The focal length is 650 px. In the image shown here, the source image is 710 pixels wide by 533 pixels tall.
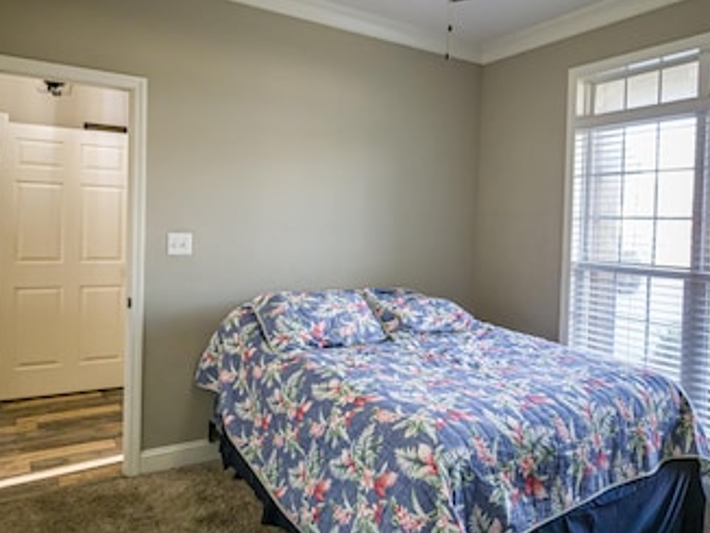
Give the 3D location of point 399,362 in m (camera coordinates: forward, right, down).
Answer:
(2.89, 0.21, 0.43)

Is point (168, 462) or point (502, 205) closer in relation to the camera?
point (168, 462)

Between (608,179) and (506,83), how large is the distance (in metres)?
1.14

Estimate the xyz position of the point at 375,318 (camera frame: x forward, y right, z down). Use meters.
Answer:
(3.59, 0.13, 0.30)

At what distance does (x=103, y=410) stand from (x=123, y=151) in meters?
2.06

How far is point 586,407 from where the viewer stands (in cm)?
228

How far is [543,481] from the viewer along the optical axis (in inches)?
81.1

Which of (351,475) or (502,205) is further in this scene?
(502,205)

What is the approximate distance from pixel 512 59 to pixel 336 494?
3.28 m

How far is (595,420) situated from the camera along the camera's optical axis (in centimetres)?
226

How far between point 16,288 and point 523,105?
3.92 meters

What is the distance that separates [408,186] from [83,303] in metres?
2.79

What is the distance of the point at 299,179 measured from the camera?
4.04 metres

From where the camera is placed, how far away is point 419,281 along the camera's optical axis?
14.6ft

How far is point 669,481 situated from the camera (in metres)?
2.49

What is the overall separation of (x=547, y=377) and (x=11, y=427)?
361 cm

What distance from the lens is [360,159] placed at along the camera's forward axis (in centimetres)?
424

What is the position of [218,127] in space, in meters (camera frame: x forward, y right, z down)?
(3.80, -0.72, -0.76)

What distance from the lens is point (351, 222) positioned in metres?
4.22

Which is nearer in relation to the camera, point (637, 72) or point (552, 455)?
point (552, 455)

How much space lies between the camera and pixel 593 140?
12.4 ft

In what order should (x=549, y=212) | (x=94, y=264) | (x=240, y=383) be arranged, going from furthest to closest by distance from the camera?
1. (x=94, y=264)
2. (x=549, y=212)
3. (x=240, y=383)

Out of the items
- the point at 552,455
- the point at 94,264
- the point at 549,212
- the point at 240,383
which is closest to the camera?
the point at 552,455
